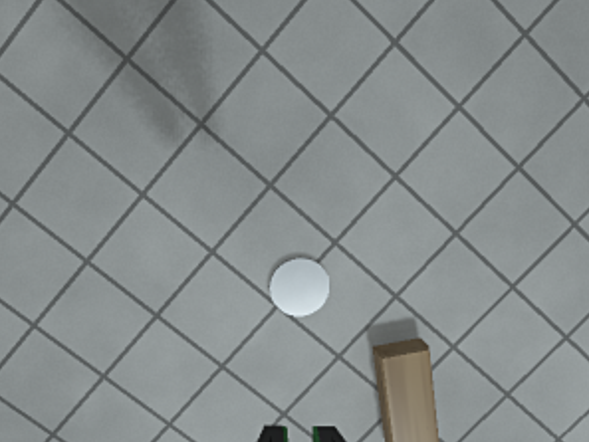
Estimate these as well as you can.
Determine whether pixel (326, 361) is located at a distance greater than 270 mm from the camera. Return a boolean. False
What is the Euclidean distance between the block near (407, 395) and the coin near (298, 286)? 62 mm
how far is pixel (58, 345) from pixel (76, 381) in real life 17 mm
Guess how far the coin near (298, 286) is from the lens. 166 mm
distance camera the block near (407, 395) 171 mm
